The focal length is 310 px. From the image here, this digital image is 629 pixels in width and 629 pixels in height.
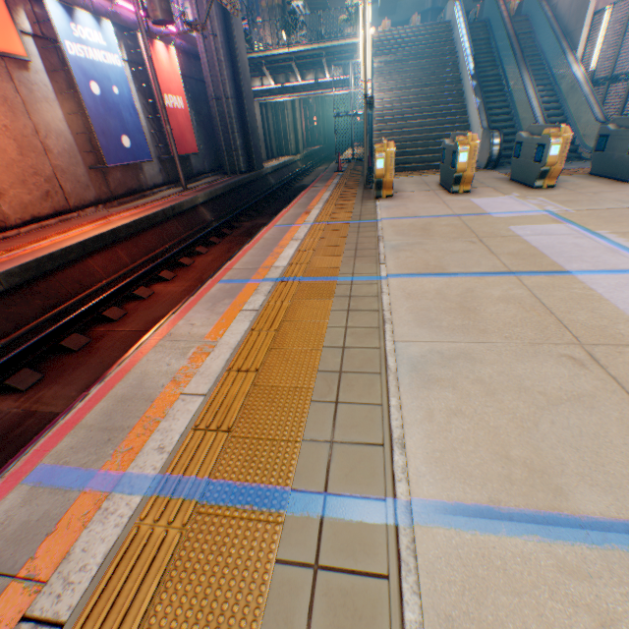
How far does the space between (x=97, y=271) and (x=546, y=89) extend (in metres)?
19.1

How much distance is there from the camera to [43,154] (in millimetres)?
9359

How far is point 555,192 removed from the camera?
7.54m

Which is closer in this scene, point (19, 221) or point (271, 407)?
point (271, 407)

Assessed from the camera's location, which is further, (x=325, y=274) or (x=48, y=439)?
(x=325, y=274)

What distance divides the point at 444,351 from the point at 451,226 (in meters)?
3.96

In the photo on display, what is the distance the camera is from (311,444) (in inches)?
80.2

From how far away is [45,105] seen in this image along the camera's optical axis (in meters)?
9.41

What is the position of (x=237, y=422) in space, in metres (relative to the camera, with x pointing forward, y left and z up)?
(2.24, 0.55, -0.77)

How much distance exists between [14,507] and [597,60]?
785 inches

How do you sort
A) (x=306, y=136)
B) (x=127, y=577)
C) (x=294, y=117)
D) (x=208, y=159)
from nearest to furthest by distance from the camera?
(x=127, y=577), (x=208, y=159), (x=294, y=117), (x=306, y=136)

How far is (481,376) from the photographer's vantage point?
7.86 ft

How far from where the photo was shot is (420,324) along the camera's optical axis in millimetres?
3086

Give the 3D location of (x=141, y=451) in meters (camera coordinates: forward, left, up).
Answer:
(2.10, 1.16, -0.92)

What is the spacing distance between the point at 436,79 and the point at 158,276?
613 inches

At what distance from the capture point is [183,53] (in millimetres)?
16219

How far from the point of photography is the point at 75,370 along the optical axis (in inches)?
200

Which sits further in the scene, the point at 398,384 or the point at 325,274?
the point at 325,274

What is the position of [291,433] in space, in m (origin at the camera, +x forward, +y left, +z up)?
(2.12, 0.16, -0.80)

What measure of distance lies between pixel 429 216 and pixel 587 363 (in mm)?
4811

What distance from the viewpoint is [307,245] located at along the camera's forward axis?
5629 mm

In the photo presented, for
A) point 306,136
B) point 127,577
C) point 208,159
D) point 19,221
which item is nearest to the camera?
point 127,577

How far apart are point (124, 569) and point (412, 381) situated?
6.63ft
